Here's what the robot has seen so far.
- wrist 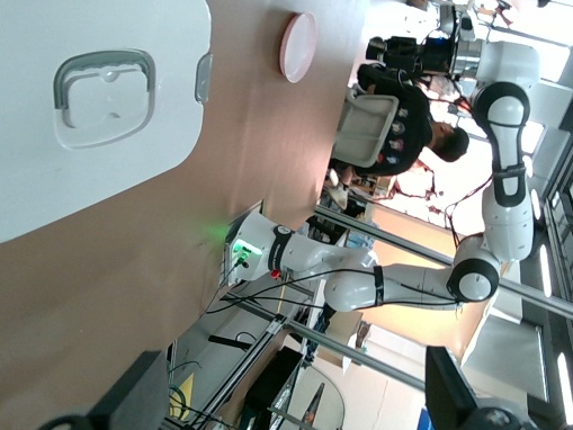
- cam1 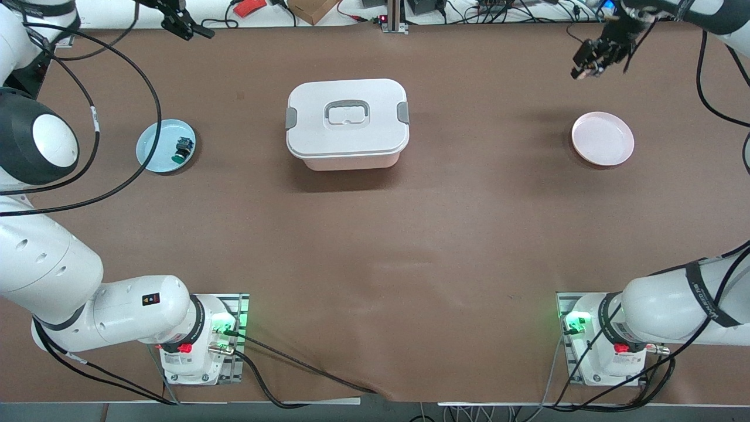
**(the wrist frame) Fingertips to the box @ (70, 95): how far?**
35 cm.

